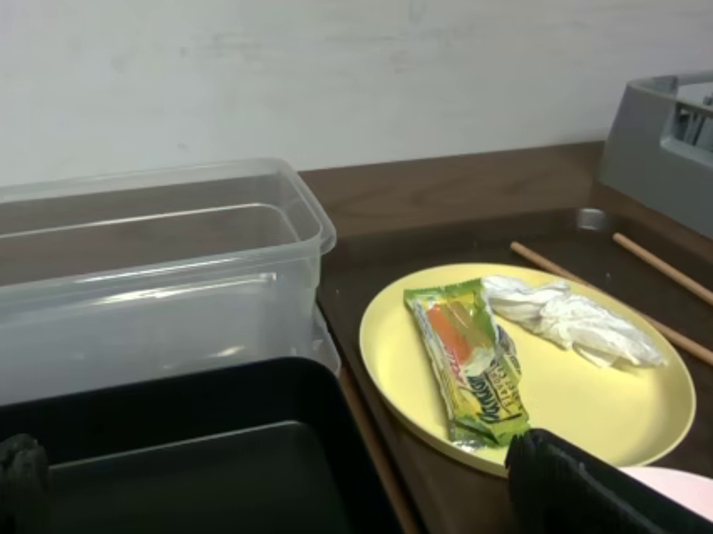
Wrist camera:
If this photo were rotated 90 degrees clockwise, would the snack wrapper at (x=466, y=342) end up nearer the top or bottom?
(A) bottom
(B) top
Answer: (A) bottom
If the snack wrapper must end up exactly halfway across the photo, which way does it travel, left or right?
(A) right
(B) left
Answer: (B) left
